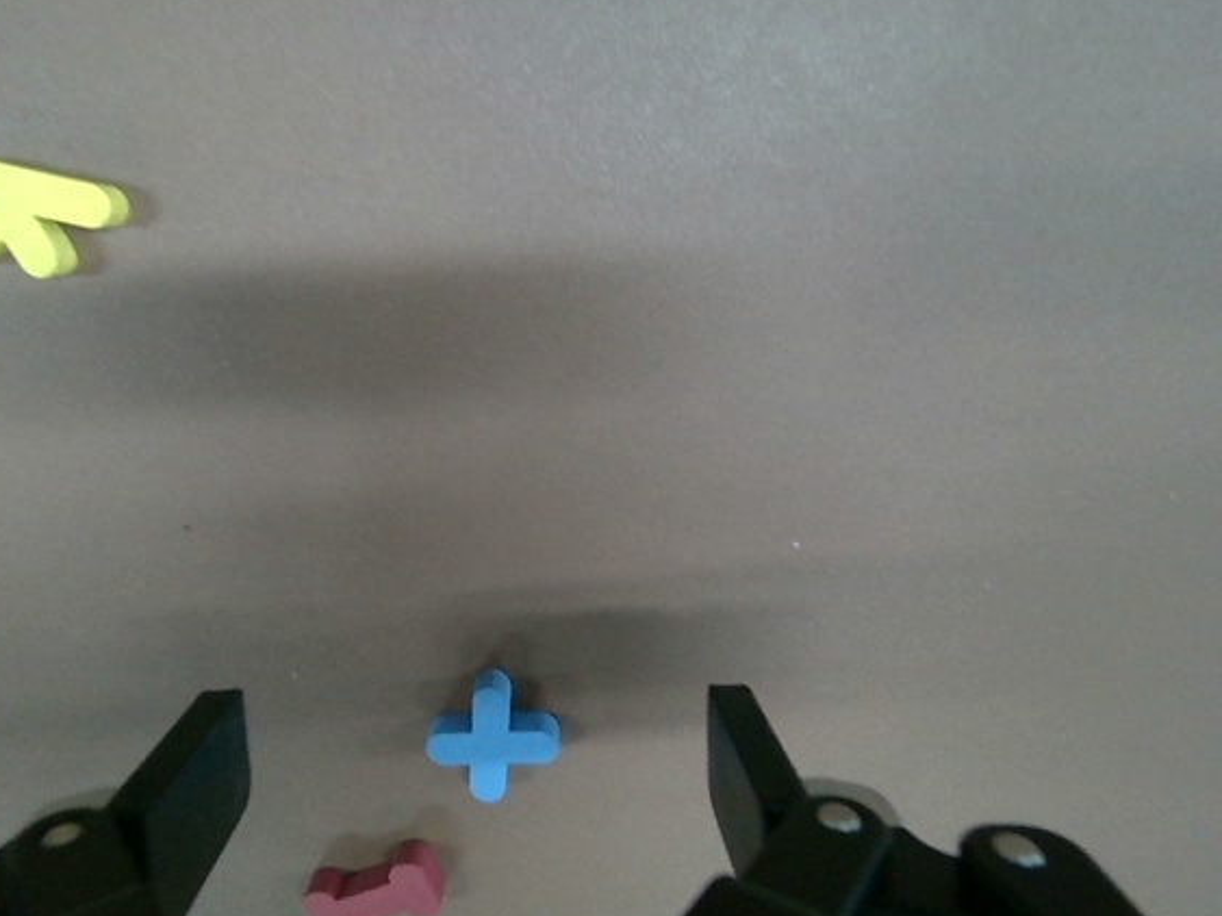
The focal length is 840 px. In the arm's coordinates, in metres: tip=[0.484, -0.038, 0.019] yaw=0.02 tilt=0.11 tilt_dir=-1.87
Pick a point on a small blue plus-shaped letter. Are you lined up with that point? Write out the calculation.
Small blue plus-shaped letter: at (495, 736)
Going straight down, the gripper lands at: (487, 644)
Offset right in the picture: about 0.003 m
Offset up in the picture: about -0.019 m
Picture right, in the arm's axes = (cos(yaw), sin(yaw)) = (cos(0.02), sin(0.02)) = (1.000, 0.020)
Picture up, in the arm's axes = (-sin(yaw), cos(yaw)) = (-0.020, 1.000)
Move = offset right * picture right + offset up * picture up = 0.003 * (1.000, 0.020) + (-0.019) * (-0.020, 1.000) = (0.003, -0.019) m
Target = tip + move = (0.484, -0.038) + (0.003, -0.019) = (0.487, -0.057) m
Length of the move = sqrt(0.003^2 + (-0.019)^2) = 0.019 m
Lined up (within 0.02 m)? 0.019 < 0.02, so yes
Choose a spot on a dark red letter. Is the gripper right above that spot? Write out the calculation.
Dark red letter: at (378, 884)
Going straight down, the gripper lands at: (487, 644)
Offset right in the picture: about -0.026 m
Offset up in the picture: about -0.060 m
Picture right, in the arm's axes = (cos(yaw), sin(yaw)) = (cos(0.02), sin(0.02)) = (1.000, 0.020)
Picture up, in the arm's axes = (-sin(yaw), cos(yaw)) = (-0.020, 1.000)
Move = offset right * picture right + offset up * picture up = -0.026 * (1.000, 0.020) + (-0.060) * (-0.020, 1.000) = (-0.025, -0.061) m
Target = tip + move = (0.484, -0.038) + (-0.025, -0.061) = (0.459, -0.099) m
Length of the move = sqrt((-0.025)^2 + (-0.061)^2) = 0.066 m
Lined up (within 0.02 m)? 0.066 >= 0.02, so no
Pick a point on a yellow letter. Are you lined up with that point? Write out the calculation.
Yellow letter: at (20, 222)
Going straight down, the gripper lands at: (487, 644)
Offset right in the picture: about -0.089 m
Offset up in the picture: about 0.095 m
Picture right, in the arm's axes = (cos(yaw), sin(yaw)) = (cos(0.02), sin(0.02)) = (1.000, 0.020)
Picture up, in the arm's axes = (-sin(yaw), cos(yaw)) = (-0.020, 1.000)
Move = offset right * picture right + offset up * picture up = -0.089 * (1.000, 0.020) + 0.095 * (-0.020, 1.000) = (-0.091, 0.093) m
Target = tip + move = (0.484, -0.038) + (-0.091, 0.093) = (0.393, 0.055) m
Length of the move = sqrt((-0.091)^2 + 0.093^2) = 0.130 m
Lined up (within 0.02 m)? 0.130 >= 0.02, so no
